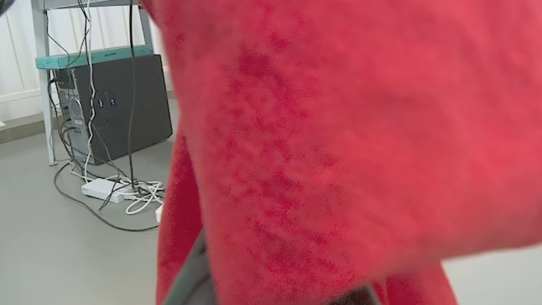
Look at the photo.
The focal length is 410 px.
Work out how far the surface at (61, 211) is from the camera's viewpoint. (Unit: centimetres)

Roughly 147.1 centimetres.

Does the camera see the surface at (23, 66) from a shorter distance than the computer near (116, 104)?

No.

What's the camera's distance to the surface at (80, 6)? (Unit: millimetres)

Roughly 1526 millimetres.

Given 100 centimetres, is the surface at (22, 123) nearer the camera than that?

No.

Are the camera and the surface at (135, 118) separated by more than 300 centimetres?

No.

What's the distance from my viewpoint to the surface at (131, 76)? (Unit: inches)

Roughly 75.6 inches.

